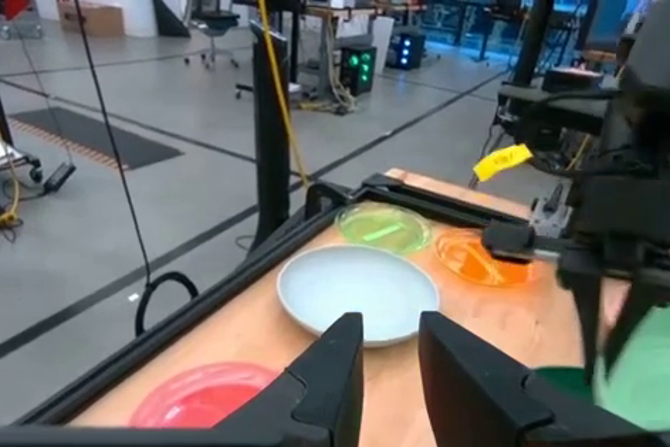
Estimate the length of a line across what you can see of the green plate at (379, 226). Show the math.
Physical span ≈ 15.2 cm
Edges: (339, 216), (430, 238)
Span in pixels = √((430 - 339)² + (238 - 216)²) = 94 px
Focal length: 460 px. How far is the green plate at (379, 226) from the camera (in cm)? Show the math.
Depth = focal length · physical span / span in pixels = 460 · 15.2 / 94 = 74.4 cm
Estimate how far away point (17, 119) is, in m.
3.373
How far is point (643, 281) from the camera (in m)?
0.283
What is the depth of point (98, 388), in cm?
41.2
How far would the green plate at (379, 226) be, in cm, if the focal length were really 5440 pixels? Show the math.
Depth = focal length · physical span / span in pixels = 5440 · 15.2 / 94 = 879.7 cm
